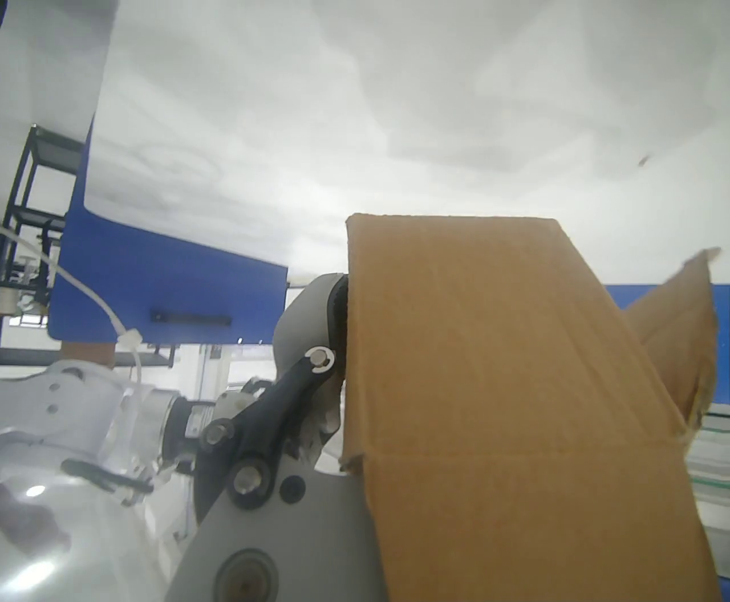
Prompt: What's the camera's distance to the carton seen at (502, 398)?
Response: Its depth is about 65 mm.

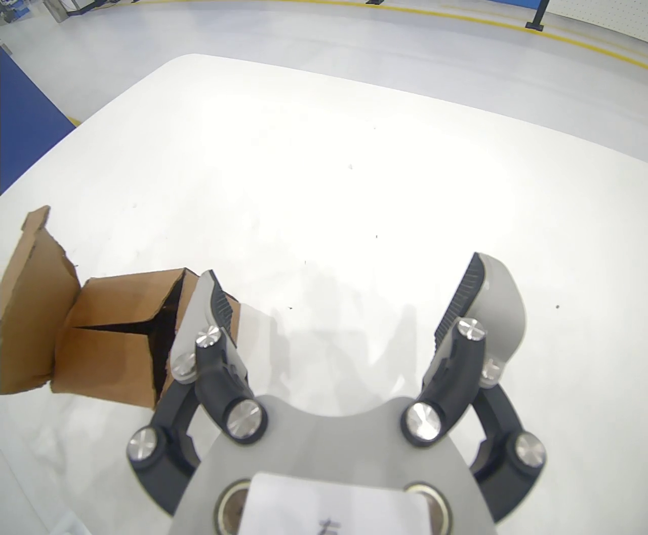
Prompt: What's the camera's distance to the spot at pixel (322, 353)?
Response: Its depth is about 204 mm.

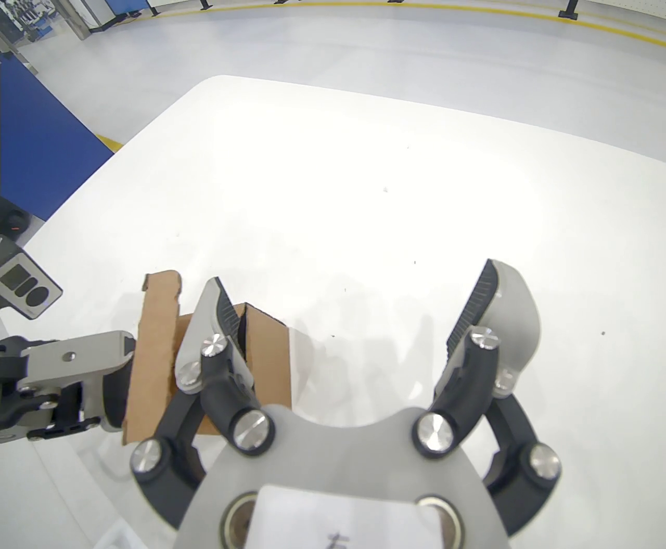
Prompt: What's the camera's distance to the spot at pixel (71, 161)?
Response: Its depth is about 927 mm.

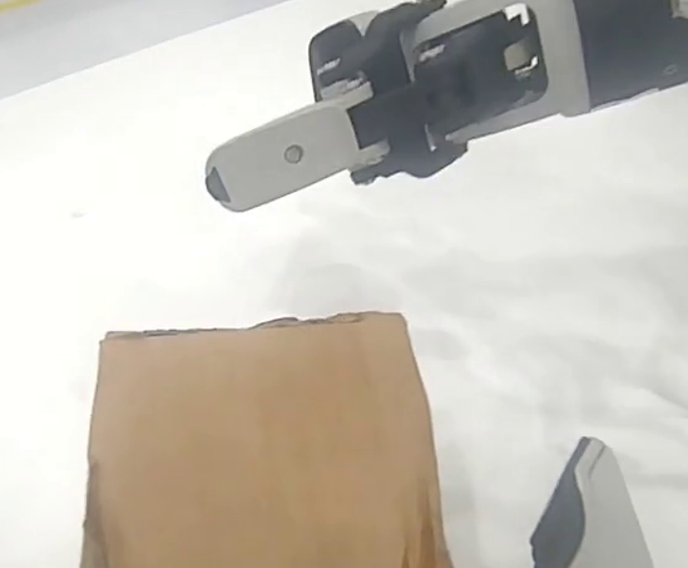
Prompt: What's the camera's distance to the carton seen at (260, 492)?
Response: Its depth is about 121 mm.

